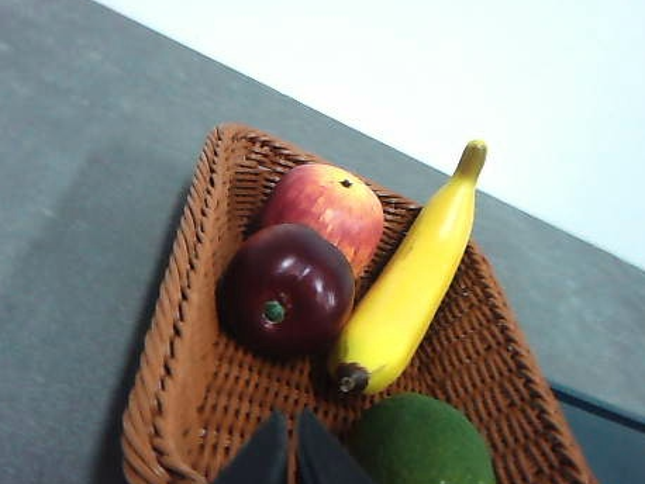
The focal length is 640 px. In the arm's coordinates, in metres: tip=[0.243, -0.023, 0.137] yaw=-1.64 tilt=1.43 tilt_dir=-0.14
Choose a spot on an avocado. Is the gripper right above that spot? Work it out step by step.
Avocado: pixel (435, 473)
Spot straight below the gripper: below the image
Error right in the image ≈ 0.087 m
Error up in the image ≈ 0.075 m
Image right, in the arm's axes = (cos(yaw), sin(yaw)) = (cos(-1.64), sin(-1.64)) = (-0.069, -0.998)
Image up, in the arm's axes = (-sin(yaw), cos(yaw)) = (0.998, -0.069)
Move = error right * image right + error up * image up = 0.087 * (-0.069, -0.998) + 0.075 * (0.998, -0.069) = (0.069, -0.092) m
New position = tip + move = (0.243, -0.023) + (0.069, -0.092) = (0.312, -0.115) m
Length of the move = sqrt(0.069^2 + (-0.092)^2) = 0.115 m
Lined up (within 0.02 m)? 0.115 >= 0.02, so no
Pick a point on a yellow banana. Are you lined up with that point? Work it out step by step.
Yellow banana: pixel (411, 283)
Spot straight below the gripper: below the image
Error right in the image ≈ 0.100 m
Error up in the image ≈ 0.212 m
Image right, in the arm's axes = (cos(yaw), sin(yaw)) = (cos(-1.64), sin(-1.64)) = (-0.069, -0.998)
Image up, in the arm's axes = (-sin(yaw), cos(yaw)) = (0.998, -0.069)
Move = error right * image right + error up * image up = 0.100 * (-0.069, -0.998) + 0.212 * (0.998, -0.069) = (0.205, -0.114) m
New position = tip + move = (0.243, -0.023) + (0.205, -0.114) = (0.448, -0.137) m
Length of the move = sqrt(0.205^2 + (-0.114)^2) = 0.235 m
Lined up (within 0.02 m)? 0.235 >= 0.02, so no
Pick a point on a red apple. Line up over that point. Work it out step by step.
Red apple: pixel (327, 210)
Spot straight below the gripper: below the image
Error right in the image ≈ 0.040 m
Error up in the image ≈ 0.223 m
Image right, in the arm's axes = (cos(yaw), sin(yaw)) = (cos(-1.64), sin(-1.64)) = (-0.069, -0.998)
Image up, in the arm's axes = (-sin(yaw), cos(yaw)) = (0.998, -0.069)
Move = error right * image right + error up * image up = 0.040 * (-0.069, -0.998) + 0.223 * (0.998, -0.069) = (0.220, -0.055) m
New position = tip + move = (0.243, -0.023) + (0.220, -0.055) = (0.463, -0.078) m
Length of the move = sqrt(0.220^2 + (-0.055)^2) = 0.227 m
Lined up already (within 0.02 m)? 0.227 >= 0.02, so no
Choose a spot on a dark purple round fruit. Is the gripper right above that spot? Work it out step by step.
Dark purple round fruit: pixel (285, 291)
Spot straight below the gripper: below the image
Error right in the image ≈ 0.025 m
Error up in the image ≈ 0.158 m
Image right, in the arm's axes = (cos(yaw), sin(yaw)) = (cos(-1.64), sin(-1.64)) = (-0.069, -0.998)
Image up, in the arm's axes = (-sin(yaw), cos(yaw)) = (0.998, -0.069)
Move = error right * image right + error up * image up = 0.025 * (-0.069, -0.998) + 0.158 * (0.998, -0.069) = (0.156, -0.036) m
New position = tip + move = (0.243, -0.023) + (0.156, -0.036) = (0.399, -0.059) m
Length of the move = sqrt(0.156^2 + (-0.036)^2) = 0.160 m
Lined up (within 0.02 m)? 0.160 >= 0.02, so no
